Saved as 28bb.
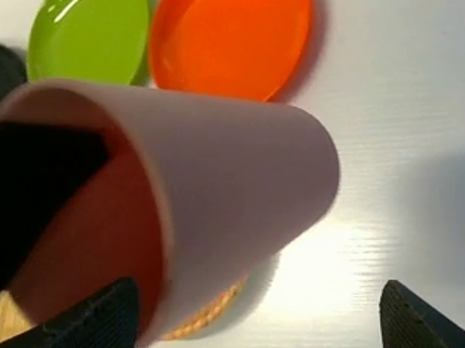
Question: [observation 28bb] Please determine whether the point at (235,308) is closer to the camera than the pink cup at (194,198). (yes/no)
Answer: no

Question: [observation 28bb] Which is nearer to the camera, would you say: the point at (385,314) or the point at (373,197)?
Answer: the point at (385,314)

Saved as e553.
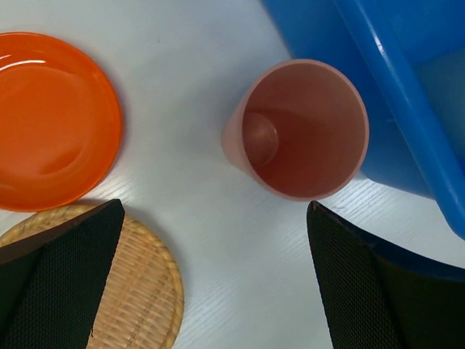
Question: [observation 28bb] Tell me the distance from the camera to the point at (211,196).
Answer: 6.5 inches

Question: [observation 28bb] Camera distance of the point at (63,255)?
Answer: 7.9 inches

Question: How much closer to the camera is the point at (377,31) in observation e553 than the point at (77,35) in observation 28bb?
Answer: 15.3 inches

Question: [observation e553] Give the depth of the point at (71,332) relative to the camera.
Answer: 3.9 inches

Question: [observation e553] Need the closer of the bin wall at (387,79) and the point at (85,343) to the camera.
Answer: the point at (85,343)

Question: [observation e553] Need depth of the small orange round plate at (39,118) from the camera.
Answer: 10.6 inches

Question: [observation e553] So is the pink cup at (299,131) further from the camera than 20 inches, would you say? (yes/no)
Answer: no

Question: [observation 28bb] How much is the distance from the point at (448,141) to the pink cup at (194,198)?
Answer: 10.5 inches

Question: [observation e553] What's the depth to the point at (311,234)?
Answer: 5.5 inches

